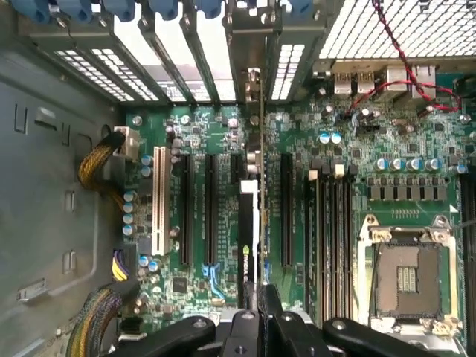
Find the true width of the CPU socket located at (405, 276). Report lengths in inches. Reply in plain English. In reality, the CPU socket located at (405, 276) is 1.9 inches wide.
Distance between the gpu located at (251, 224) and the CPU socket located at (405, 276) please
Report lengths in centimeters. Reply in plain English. Straight-line distance, the gpu located at (251, 224) to the CPU socket located at (405, 276): 14.6 centimeters.
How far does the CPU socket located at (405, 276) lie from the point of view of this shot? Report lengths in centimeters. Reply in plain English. From the viewpoint of this photo, the CPU socket located at (405, 276) is 22.9 centimeters away.
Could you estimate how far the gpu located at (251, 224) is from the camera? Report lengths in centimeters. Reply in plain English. The gpu located at (251, 224) appears at a camera distance of 17.4 centimeters.
